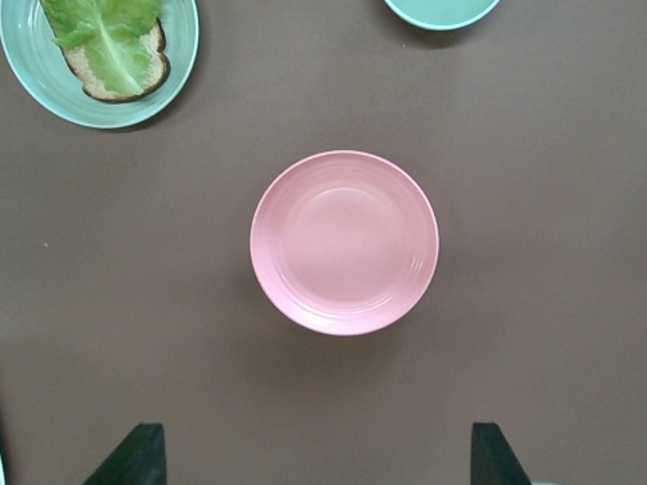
The gripper tips — how far from the pink plate located at (343, 233)?
~16.1 inches.

